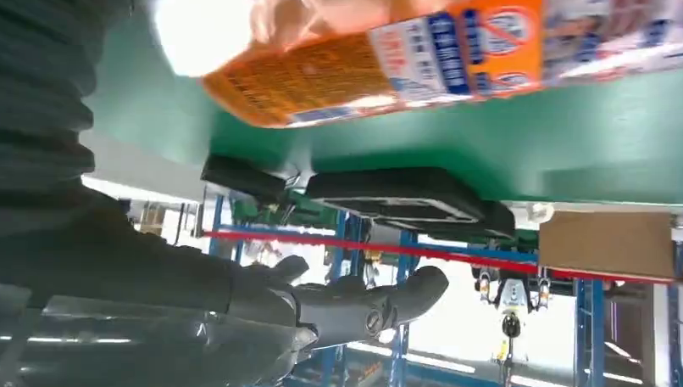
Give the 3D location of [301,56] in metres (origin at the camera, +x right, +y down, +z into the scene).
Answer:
(-0.014, -0.047, 0.126)

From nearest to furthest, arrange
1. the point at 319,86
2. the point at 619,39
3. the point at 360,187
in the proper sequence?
the point at 619,39, the point at 319,86, the point at 360,187

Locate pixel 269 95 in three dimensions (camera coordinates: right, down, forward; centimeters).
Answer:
(-2.9, -4.0, 14.9)

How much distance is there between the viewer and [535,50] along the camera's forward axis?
0.353ft

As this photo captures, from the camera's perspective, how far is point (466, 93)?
0.430 ft

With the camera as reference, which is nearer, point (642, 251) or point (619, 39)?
point (619, 39)

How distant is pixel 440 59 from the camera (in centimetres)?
11.7

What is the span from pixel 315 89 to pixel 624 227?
0.798 metres

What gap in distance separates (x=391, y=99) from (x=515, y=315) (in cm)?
413.9

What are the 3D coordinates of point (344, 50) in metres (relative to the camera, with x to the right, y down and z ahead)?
(0.001, -0.047, 0.120)

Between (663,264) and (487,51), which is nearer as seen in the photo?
(487,51)

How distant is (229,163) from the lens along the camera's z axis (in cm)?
57.7

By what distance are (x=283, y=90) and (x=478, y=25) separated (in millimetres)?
74

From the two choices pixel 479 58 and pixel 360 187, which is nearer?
pixel 479 58

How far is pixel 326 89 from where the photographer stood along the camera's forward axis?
0.459 feet

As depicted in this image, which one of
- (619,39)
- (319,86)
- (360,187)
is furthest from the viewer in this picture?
(360,187)

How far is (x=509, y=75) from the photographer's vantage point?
119 millimetres

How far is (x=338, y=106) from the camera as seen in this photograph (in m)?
0.150

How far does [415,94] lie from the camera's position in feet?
0.443

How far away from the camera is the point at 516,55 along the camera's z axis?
11.1 cm

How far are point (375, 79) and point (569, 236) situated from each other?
31.24 inches

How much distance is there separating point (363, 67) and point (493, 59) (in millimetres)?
42
